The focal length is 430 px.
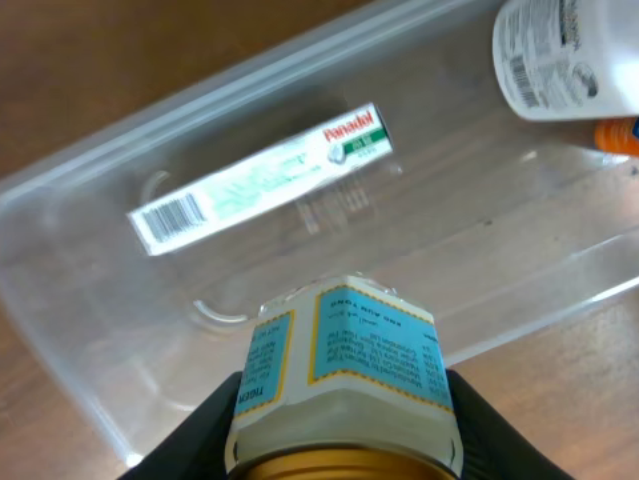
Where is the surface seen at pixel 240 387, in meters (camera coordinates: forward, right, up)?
(0.082, -0.015, -0.028)

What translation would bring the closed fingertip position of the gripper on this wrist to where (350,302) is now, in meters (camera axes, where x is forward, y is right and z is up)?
(-0.012, 0.000, 0.022)

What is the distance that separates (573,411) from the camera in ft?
0.97

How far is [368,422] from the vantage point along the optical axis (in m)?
0.07

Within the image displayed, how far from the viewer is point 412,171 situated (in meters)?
0.25

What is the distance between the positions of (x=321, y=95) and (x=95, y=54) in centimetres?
12.0

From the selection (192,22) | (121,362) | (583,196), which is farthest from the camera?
(121,362)

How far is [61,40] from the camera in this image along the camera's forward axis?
23.3 cm

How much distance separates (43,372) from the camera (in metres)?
0.29

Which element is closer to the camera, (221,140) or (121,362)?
(221,140)

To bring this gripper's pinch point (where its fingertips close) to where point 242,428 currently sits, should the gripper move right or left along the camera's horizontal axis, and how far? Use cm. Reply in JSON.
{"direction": "left", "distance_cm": 1.8}

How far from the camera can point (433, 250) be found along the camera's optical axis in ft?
0.86

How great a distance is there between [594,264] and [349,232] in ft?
0.52

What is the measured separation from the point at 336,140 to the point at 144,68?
0.12 m

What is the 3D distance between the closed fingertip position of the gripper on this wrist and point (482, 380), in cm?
22.9

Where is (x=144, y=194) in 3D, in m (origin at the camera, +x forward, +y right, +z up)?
(0.254, -0.100, 0.026)

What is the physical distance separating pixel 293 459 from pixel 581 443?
1.082 feet

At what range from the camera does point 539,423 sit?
29.8 centimetres

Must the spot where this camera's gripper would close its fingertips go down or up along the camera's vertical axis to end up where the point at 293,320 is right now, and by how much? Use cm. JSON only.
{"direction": "up", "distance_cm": 1.8}

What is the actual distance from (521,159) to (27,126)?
27.8 cm

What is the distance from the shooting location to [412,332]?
0.274 feet

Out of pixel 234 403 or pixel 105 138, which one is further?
pixel 105 138

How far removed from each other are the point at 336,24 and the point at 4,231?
0.22m

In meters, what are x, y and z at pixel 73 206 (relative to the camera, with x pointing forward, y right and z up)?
(0.257, -0.140, 0.019)

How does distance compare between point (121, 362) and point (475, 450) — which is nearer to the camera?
point (475, 450)

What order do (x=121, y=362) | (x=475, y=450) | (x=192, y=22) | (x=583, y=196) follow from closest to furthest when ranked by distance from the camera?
(x=475, y=450) → (x=192, y=22) → (x=583, y=196) → (x=121, y=362)

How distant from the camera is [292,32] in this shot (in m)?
0.23
